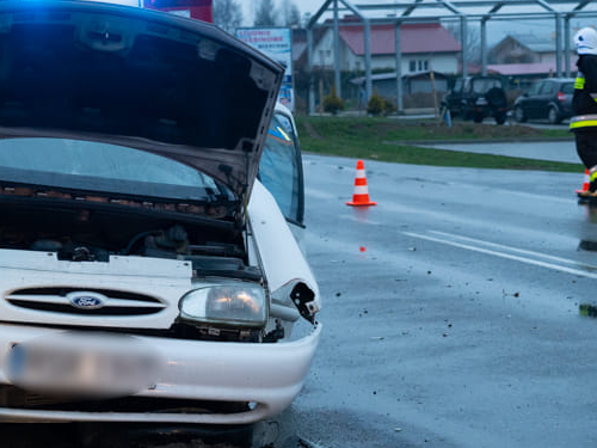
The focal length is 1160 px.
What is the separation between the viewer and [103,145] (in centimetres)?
590

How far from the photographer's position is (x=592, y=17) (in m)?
48.1

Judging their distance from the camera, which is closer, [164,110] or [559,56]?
[164,110]

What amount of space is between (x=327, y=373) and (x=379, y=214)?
821cm

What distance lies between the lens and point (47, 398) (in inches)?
187

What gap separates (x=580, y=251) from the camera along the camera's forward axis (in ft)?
37.6

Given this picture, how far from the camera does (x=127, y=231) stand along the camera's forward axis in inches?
222

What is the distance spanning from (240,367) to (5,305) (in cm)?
99

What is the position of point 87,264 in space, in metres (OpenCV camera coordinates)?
(-0.87, 0.17, 4.79)

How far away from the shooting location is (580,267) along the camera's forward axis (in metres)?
10.5

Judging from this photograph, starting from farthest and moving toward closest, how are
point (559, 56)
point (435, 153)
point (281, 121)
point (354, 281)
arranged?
point (559, 56) → point (435, 153) → point (354, 281) → point (281, 121)

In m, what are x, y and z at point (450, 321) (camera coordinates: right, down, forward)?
(1.09, 0.70, 8.32)

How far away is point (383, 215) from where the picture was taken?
15.0m

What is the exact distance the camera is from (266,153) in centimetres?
841

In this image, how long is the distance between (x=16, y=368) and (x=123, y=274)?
58 centimetres

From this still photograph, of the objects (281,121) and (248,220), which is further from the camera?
(281,121)

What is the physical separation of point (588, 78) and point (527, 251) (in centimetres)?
509

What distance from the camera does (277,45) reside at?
3675 cm

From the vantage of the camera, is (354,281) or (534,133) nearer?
(354,281)

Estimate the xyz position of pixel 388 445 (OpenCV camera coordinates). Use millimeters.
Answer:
(436, 1071, 5627)

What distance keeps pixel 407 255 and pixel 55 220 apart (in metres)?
6.37

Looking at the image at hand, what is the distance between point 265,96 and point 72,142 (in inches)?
43.7

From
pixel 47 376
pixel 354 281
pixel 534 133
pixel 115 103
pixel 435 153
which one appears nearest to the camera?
pixel 47 376
